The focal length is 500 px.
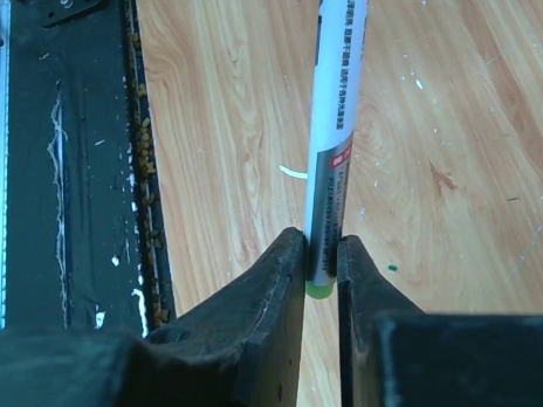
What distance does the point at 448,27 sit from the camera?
0.349 m

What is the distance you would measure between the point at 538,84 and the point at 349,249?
26.2 centimetres

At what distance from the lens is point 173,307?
14.67 inches

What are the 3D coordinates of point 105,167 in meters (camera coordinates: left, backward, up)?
(0.132, -0.427, 0.029)

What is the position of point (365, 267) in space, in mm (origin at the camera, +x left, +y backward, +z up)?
(-21, -112, -14)

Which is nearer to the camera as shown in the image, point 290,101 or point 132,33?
point 290,101

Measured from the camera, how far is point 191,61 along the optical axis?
1.406 feet

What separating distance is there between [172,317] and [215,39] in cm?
22.6

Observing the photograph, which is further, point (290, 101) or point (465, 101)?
point (290, 101)

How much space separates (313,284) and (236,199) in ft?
0.774

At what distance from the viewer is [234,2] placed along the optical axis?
1.414 feet

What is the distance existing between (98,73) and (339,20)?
1.330ft

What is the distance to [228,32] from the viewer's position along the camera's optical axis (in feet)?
1.388

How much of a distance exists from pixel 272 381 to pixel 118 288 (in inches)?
12.94

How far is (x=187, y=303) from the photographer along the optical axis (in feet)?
1.197

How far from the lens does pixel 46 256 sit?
0.419m

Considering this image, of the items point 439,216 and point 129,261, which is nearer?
point 439,216

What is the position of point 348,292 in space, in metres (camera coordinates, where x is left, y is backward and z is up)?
(-0.015, -0.097, -0.017)

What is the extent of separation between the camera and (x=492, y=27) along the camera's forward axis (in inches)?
13.25

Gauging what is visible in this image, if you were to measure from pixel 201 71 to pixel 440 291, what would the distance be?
0.848ft

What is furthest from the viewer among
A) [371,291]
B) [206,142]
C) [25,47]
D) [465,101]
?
[25,47]

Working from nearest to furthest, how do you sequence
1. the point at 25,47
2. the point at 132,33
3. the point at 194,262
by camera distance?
the point at 194,262
the point at 132,33
the point at 25,47

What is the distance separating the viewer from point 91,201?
0.421m
